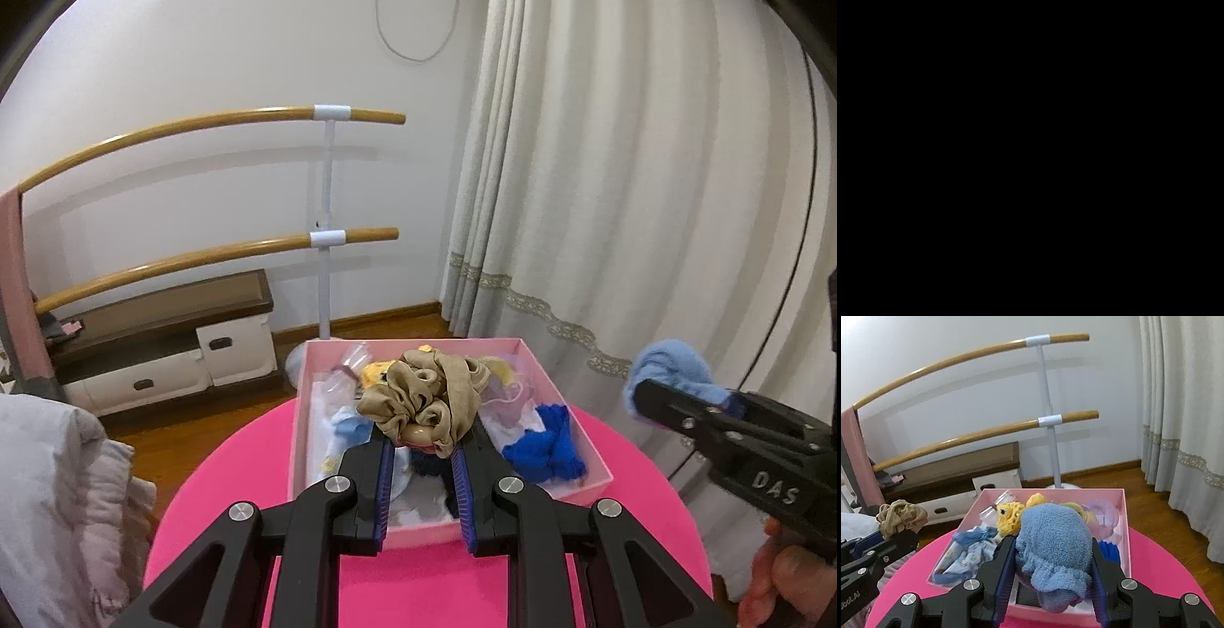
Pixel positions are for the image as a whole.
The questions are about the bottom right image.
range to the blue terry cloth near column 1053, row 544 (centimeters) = 9.6
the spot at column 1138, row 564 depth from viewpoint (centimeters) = 28.0
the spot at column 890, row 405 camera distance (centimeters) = 132.5
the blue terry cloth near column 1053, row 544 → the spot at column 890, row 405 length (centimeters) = 173.8
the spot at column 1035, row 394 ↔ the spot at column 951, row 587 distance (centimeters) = 135.1
